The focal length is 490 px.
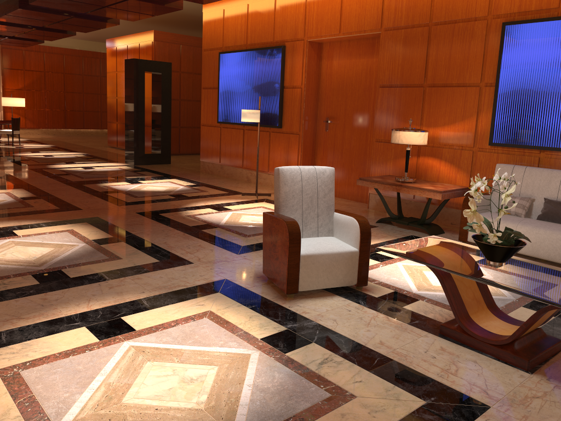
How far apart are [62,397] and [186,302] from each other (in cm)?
129

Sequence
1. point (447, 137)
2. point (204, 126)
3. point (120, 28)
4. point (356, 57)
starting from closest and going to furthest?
point (447, 137)
point (356, 57)
point (204, 126)
point (120, 28)

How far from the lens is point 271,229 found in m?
3.96

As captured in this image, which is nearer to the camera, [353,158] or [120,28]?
[353,158]

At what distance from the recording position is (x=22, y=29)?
1291cm

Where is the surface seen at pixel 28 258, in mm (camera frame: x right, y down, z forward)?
(-2290, 613, 4416)

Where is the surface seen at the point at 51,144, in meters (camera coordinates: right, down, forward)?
(-7.72, -1.57, 16.38)

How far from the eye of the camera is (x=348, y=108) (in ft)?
26.6

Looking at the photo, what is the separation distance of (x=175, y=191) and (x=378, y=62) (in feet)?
13.0

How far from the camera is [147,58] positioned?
1387cm

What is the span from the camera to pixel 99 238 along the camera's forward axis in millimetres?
5190

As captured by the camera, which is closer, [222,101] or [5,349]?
[5,349]

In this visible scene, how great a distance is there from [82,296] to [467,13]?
17.9ft

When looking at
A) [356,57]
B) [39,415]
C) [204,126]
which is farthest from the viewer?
[204,126]

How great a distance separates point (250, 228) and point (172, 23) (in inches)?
489

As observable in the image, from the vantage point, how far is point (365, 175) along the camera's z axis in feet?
26.1

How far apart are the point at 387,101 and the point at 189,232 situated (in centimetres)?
349

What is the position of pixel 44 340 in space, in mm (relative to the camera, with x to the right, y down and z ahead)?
(-1416, 896, 2909)

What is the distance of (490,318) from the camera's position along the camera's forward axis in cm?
327

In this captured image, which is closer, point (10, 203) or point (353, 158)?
point (10, 203)

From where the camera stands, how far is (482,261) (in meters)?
3.26

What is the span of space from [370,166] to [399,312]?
4.12 metres

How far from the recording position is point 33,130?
816 inches
